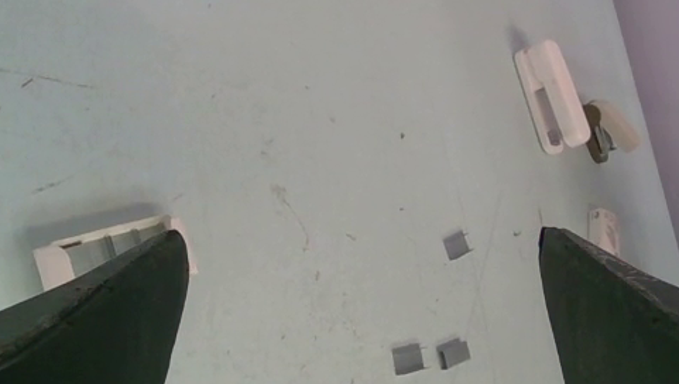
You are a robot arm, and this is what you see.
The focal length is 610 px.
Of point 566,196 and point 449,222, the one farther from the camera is point 566,196.
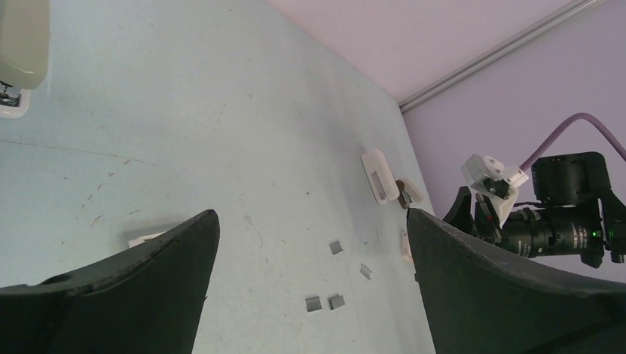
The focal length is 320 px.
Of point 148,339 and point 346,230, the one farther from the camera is point 346,230.
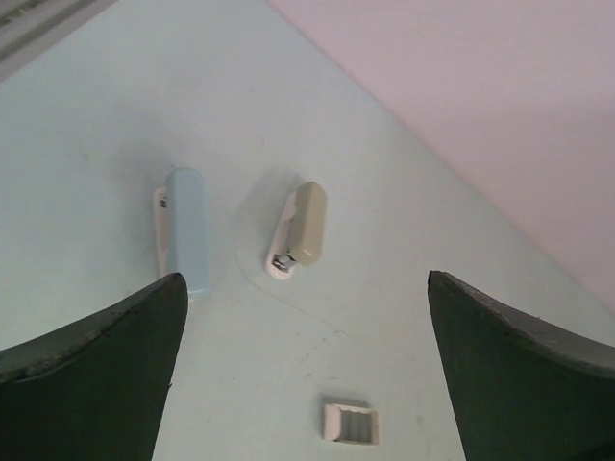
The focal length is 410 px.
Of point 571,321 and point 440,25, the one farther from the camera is point 571,321.
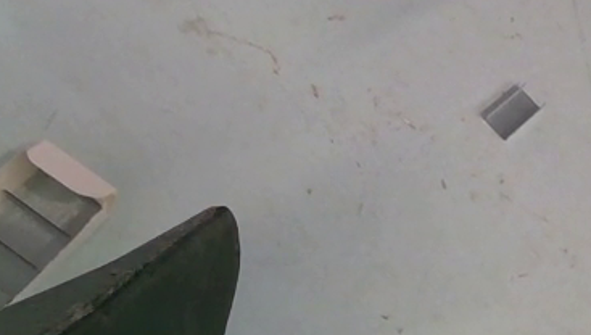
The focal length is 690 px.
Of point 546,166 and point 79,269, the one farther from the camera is point 546,166.
